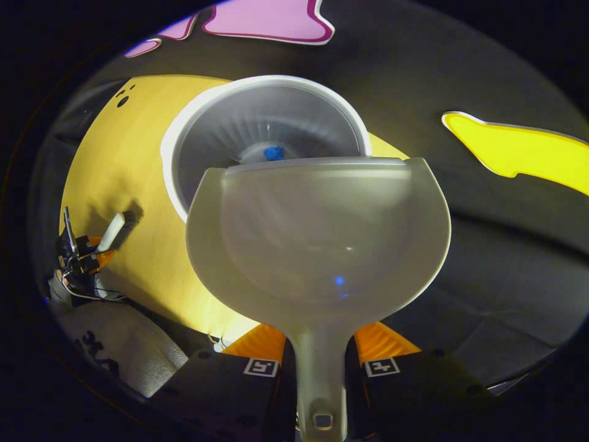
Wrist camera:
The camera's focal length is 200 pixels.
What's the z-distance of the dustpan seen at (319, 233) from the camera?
I'd say 6.8 in.
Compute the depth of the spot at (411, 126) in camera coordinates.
Close to 9.2 in.
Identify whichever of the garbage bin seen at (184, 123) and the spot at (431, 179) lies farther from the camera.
It's the garbage bin seen at (184, 123).
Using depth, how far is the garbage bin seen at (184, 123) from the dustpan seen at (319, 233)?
Close to 8.3 in.
